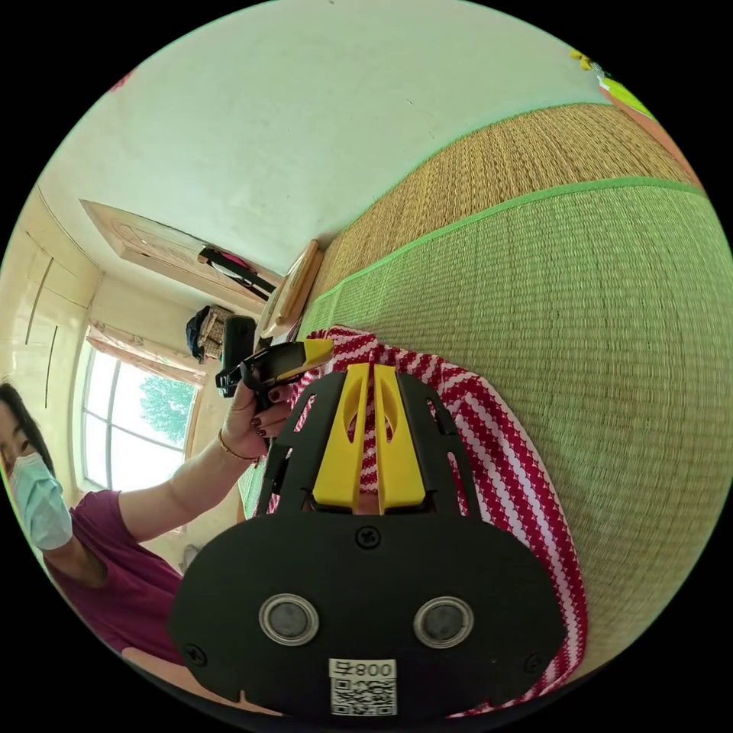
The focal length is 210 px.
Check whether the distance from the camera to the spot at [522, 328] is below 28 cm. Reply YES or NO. YES
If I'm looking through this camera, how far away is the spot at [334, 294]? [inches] The camera is 22.1 in from the spot at [334, 294].
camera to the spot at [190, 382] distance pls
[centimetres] The spot at [190, 382] sits about 275.3 cm away.
